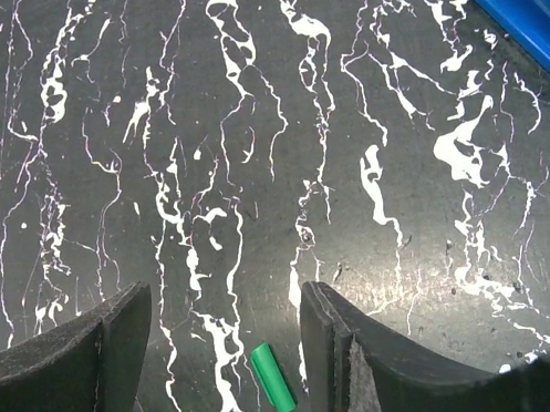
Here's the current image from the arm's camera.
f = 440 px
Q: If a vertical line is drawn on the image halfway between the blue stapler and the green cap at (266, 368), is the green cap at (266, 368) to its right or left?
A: left
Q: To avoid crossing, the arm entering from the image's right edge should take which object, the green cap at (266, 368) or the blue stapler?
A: the blue stapler
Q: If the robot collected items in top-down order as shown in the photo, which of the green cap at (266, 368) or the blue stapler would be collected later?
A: the green cap
